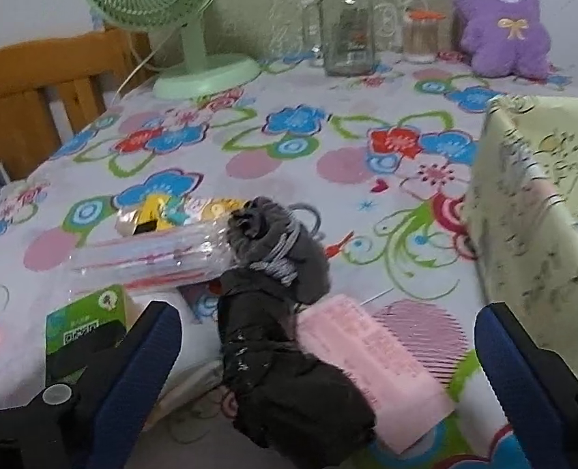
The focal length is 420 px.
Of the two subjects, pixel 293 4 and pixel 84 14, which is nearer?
pixel 293 4

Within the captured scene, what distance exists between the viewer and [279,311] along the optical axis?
0.193m

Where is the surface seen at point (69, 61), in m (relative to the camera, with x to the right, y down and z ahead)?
(-0.454, -0.334, 0.716)

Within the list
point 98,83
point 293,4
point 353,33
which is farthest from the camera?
point 98,83

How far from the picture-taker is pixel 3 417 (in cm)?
6.5

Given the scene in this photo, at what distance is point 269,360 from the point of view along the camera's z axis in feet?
0.544

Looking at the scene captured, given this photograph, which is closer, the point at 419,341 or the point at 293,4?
the point at 419,341

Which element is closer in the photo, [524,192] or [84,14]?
[524,192]

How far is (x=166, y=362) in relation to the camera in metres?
0.105

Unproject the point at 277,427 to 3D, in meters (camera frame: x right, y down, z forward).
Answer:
(-0.005, 0.071, 0.142)

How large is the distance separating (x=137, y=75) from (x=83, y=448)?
0.766 meters

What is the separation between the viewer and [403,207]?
300mm

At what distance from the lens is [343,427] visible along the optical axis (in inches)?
5.72

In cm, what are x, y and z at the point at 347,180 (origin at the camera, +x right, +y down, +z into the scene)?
(4.7, -4.3, 33.8)

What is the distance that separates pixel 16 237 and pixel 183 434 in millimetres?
275

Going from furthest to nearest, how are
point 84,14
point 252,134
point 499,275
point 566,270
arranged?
point 84,14, point 252,134, point 499,275, point 566,270

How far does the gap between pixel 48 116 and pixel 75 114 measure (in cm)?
10.2

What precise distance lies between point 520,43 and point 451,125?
220 mm

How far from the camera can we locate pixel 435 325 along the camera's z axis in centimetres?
21.3

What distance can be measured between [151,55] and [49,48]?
236 millimetres

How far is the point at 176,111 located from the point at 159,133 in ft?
0.230

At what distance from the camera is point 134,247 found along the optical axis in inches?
9.08

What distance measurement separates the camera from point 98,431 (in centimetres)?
6.9
